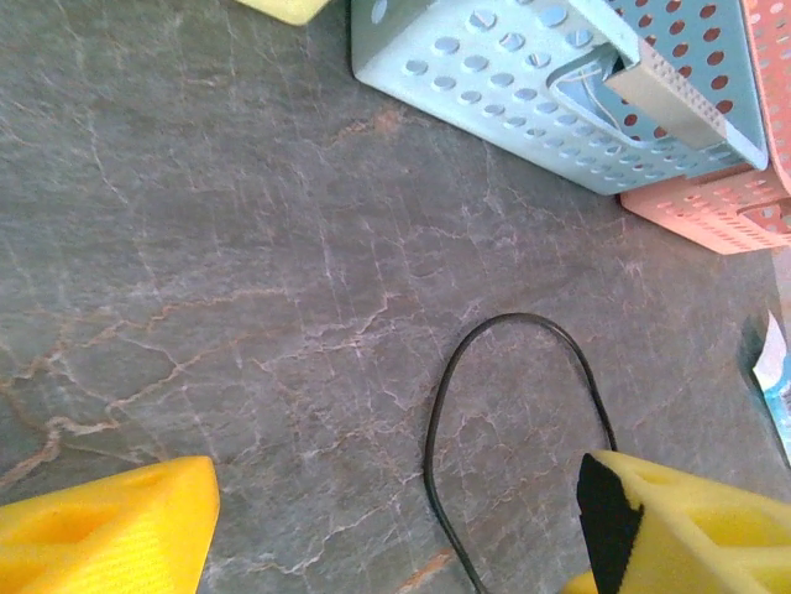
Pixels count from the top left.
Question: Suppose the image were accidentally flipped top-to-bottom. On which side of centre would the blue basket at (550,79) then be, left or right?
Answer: Right

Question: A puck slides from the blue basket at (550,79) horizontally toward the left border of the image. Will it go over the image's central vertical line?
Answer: Yes

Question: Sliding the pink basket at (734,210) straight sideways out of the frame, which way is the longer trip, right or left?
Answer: Left

